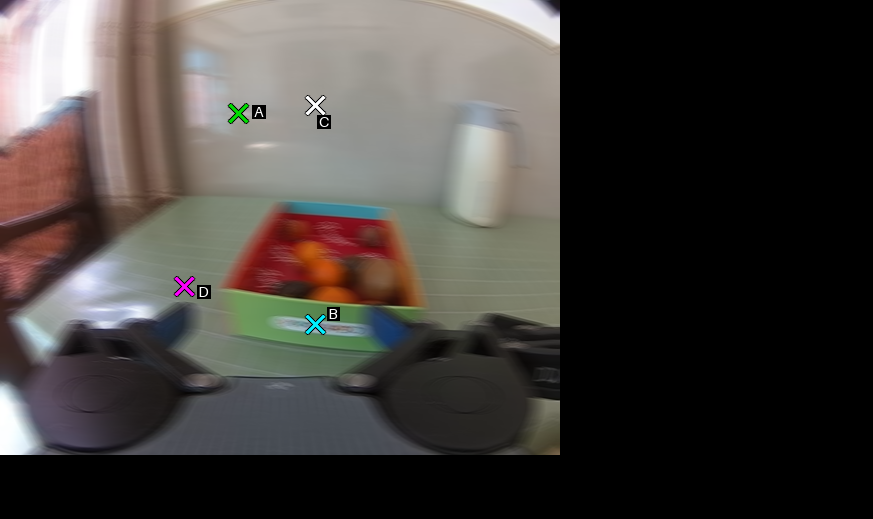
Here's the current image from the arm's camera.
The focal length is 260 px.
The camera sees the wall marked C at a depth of 55cm.
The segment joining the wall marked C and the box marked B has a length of 52cm.
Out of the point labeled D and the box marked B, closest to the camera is the box marked B.
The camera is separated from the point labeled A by 60cm.
